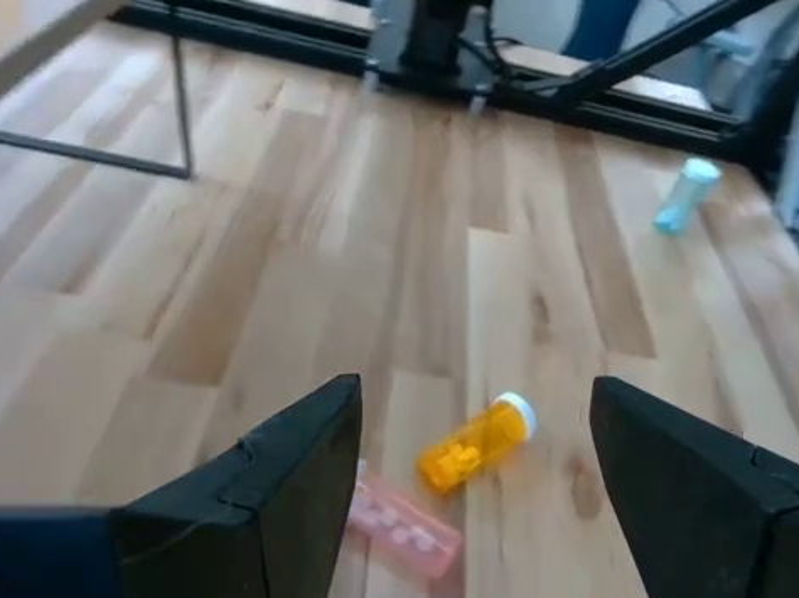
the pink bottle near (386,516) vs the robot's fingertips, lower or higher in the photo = Lower
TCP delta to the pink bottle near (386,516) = Left by 34mm, down by 122mm, forward by 108mm
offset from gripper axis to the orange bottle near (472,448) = Right by 8mm, down by 108mm
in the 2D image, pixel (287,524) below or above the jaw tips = Below
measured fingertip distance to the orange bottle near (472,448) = 179mm
